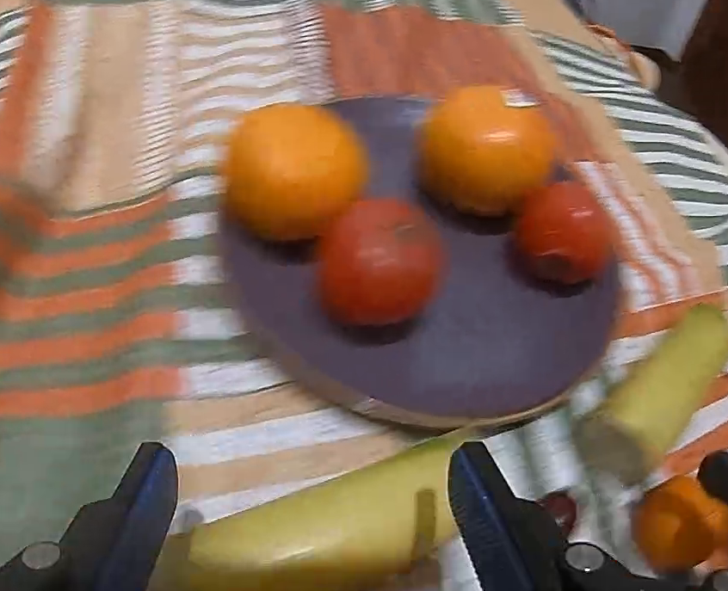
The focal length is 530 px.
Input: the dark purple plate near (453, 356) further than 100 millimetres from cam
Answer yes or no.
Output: Yes
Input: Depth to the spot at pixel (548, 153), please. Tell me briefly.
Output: Depth: 237 millimetres.
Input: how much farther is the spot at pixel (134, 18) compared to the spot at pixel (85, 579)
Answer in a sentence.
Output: That's about 251 millimetres.
